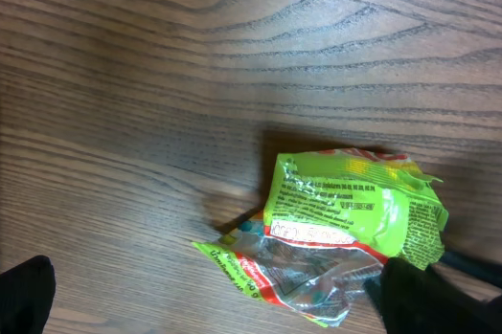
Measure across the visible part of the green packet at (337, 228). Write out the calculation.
True size ~ 12.7 cm
Edges: (267, 301), (407, 156)
Size in the image = sqrt((407 - 267)**2 + (301 - 156)**2) = 202 px
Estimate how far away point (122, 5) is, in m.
0.176
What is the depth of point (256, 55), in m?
0.182
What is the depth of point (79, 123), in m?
0.208
